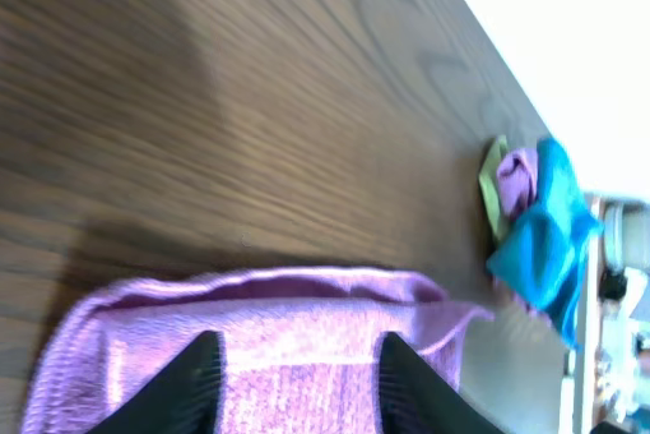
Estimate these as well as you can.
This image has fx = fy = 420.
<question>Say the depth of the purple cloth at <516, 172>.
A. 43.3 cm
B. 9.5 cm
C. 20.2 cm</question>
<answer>A.</answer>
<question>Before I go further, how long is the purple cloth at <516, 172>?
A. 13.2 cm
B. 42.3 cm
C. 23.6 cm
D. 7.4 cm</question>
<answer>D.</answer>
